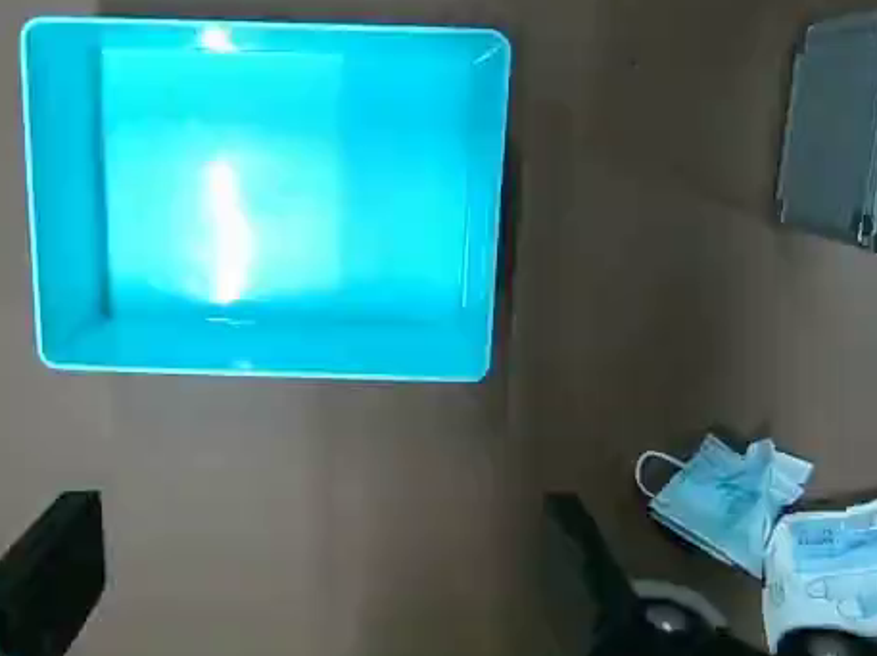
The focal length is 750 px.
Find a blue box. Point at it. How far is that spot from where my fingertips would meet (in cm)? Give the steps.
Where the fingertips would meet: at (326, 505), depth ≈ 15.6 cm
Blue box: at (267, 196), depth ≈ 60.5 cm
Forward = object depth - fingertip depth = 60.5 - 15.6 = 44.9 cm
Right of the fingertips ≈ -7.1 cm
Down from the fingertips ≈ -10.5 cm
Distance = √(forward² + right² + down²) = √(44.9² + (-7.1)² + (-10.5)²) = 46.7 cm
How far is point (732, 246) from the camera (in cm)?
61.4
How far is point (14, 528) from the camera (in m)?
0.663
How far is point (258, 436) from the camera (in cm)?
64.5
